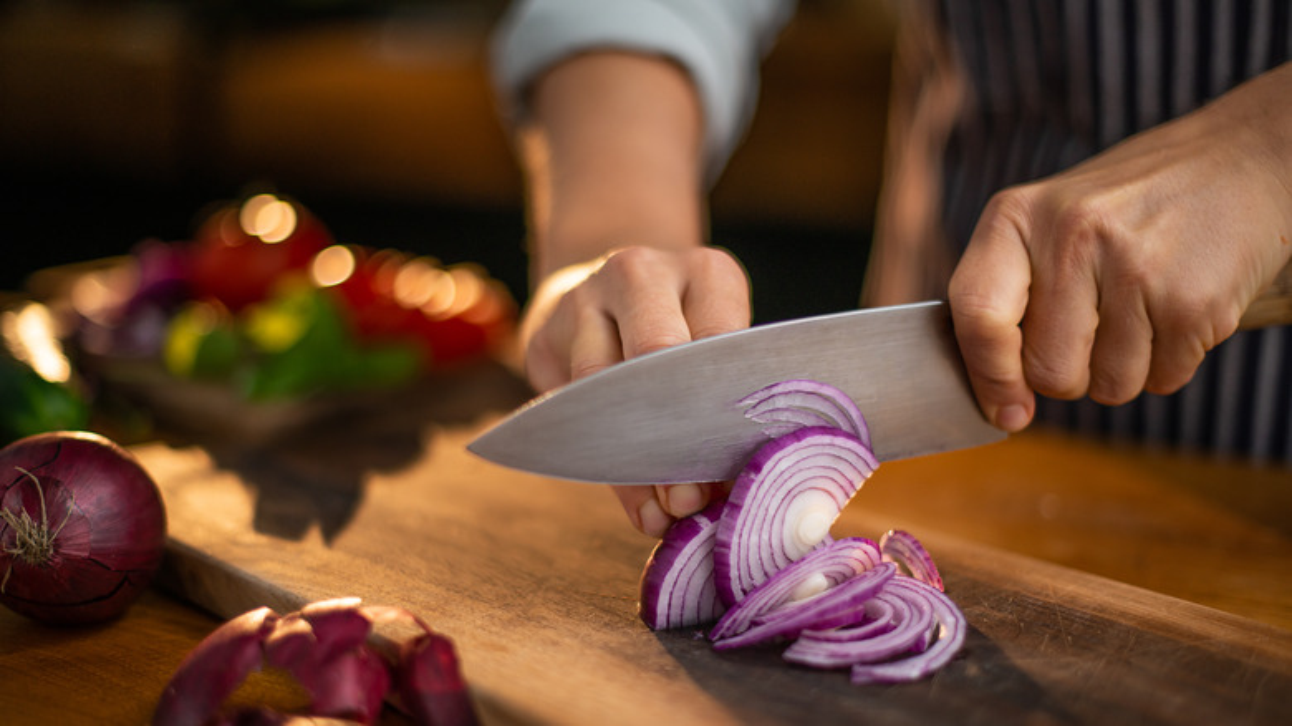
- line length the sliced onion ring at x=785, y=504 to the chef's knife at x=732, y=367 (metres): 0.05
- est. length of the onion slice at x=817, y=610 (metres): 0.06
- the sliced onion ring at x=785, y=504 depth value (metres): 0.55
